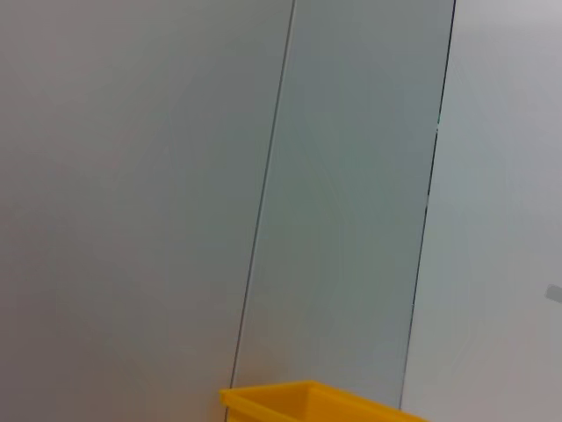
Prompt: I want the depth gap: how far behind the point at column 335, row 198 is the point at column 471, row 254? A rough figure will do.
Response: 158 mm

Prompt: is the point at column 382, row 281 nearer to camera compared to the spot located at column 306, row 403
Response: No

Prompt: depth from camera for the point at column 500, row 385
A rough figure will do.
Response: 750 mm

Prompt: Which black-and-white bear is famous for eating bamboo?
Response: The giant panda

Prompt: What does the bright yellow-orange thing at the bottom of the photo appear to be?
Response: It appears to be the upper edge of an open bin or box.

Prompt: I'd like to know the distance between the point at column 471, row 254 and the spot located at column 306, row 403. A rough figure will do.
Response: 375 mm

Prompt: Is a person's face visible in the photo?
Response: No

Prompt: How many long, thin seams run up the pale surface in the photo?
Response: Two

